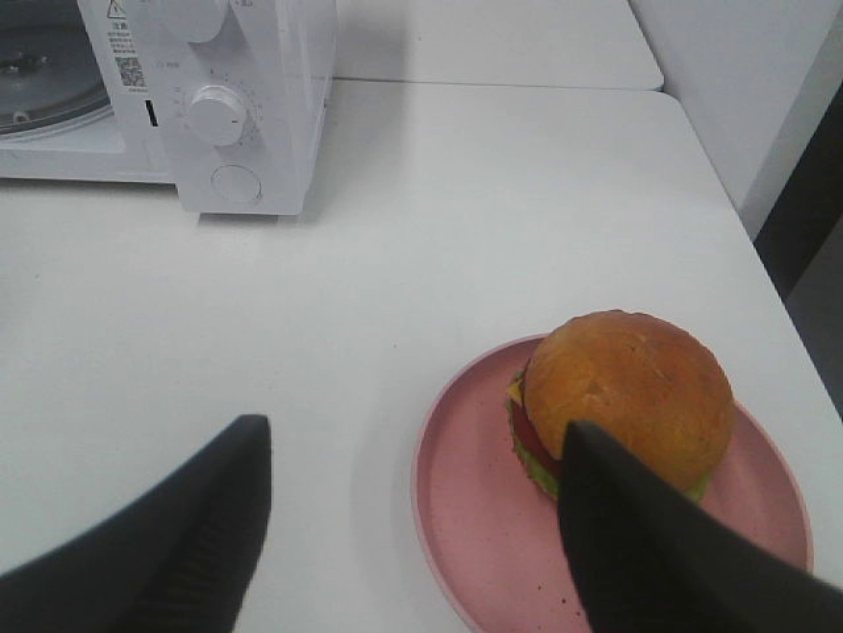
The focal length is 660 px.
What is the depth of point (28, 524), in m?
0.35
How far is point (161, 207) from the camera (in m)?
0.52
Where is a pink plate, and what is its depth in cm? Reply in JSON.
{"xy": [468, 521], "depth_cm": 33.9}
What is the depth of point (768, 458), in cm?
35.3
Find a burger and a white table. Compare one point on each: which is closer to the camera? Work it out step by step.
Burger: pixel (626, 397), depth ≈ 29.0 cm
White table: pixel (435, 252), depth ≈ 49.7 cm
Depths: 29.0 < 49.7
Answer: burger
